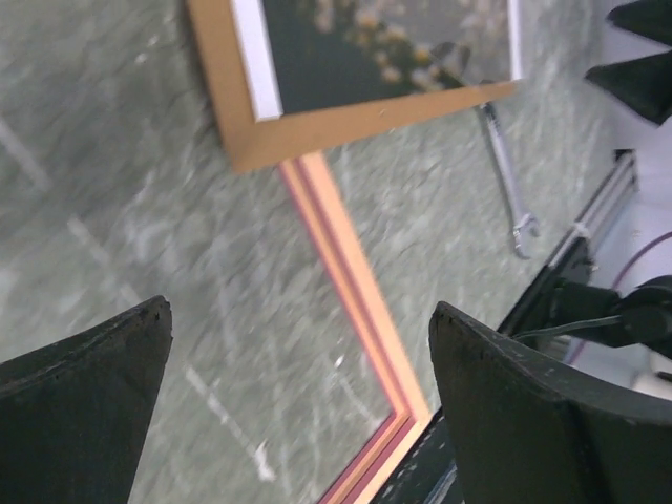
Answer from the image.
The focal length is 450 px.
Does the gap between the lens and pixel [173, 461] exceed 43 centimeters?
No.
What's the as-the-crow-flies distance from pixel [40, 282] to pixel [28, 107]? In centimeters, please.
Approximately 7.5 centimeters.
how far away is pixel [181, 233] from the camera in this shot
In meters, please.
Approximately 0.236 meters.
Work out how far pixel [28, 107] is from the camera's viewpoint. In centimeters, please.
Approximately 18.4 centimeters.
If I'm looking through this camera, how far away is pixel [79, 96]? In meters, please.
Approximately 0.196 meters.
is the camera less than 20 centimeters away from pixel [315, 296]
No.
